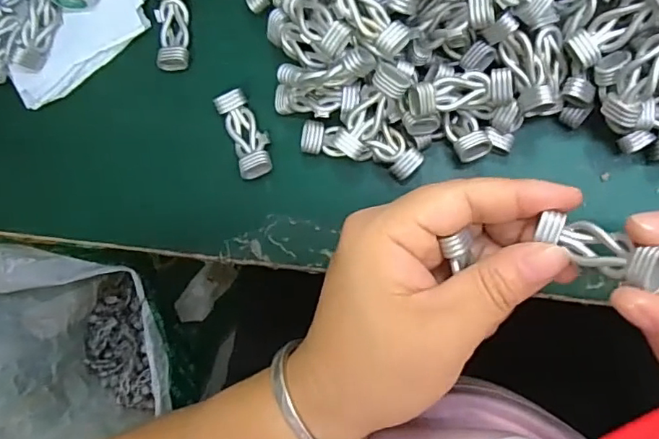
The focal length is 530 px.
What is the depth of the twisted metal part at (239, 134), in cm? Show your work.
Opposite edges: (230, 90), (262, 177)
True span: about 4.6 cm
Span in the image = sqrt((262 - 230)^2 + (177 - 90)^2) = 93 px
Distance from the camera = focal length * true span / span in the image = 530 * 4.6 / 93 = 26.2 cm
